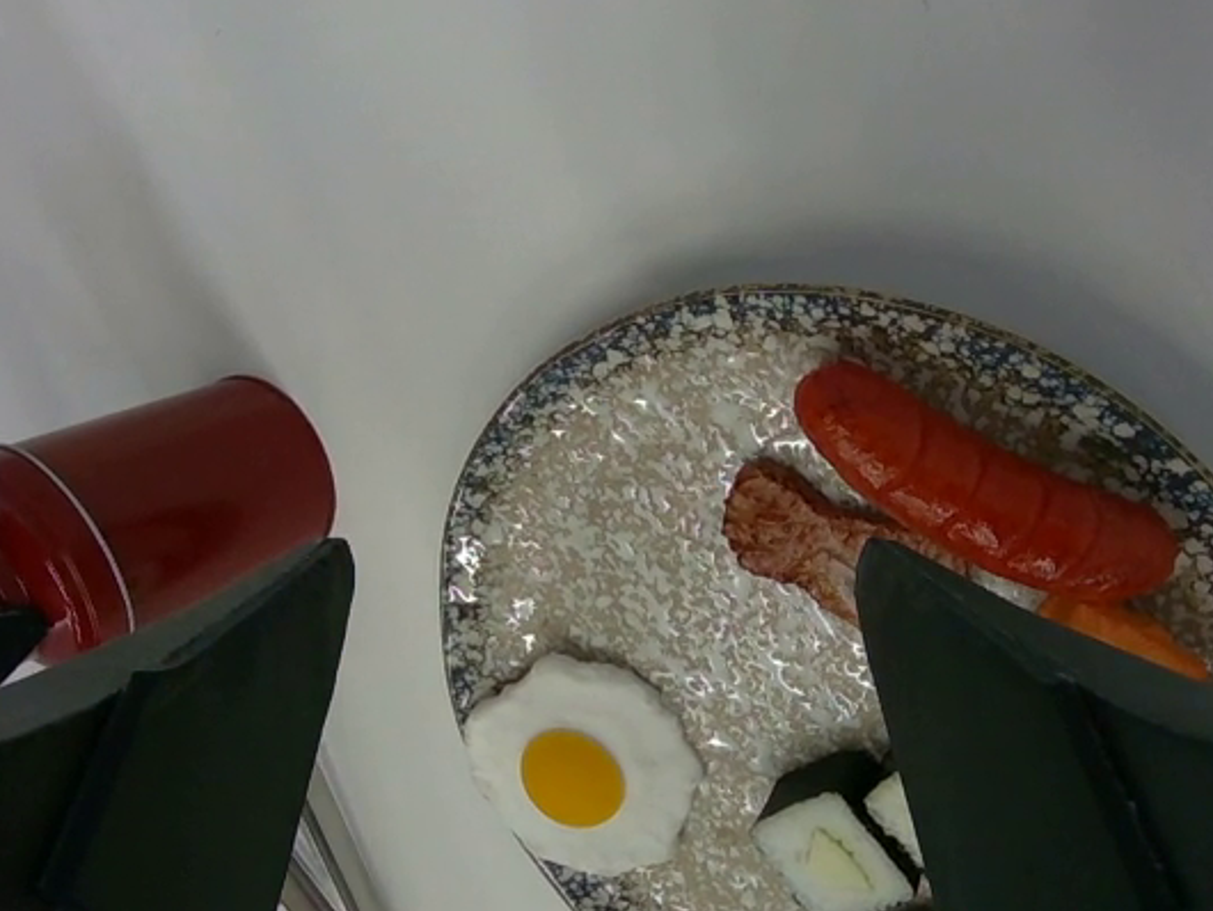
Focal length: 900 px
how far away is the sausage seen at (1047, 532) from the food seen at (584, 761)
My estimate is 7.2 inches.
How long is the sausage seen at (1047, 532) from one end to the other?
Around 3.7 inches, longest side.
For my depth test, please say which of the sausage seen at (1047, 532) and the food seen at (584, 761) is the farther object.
That would be the food.
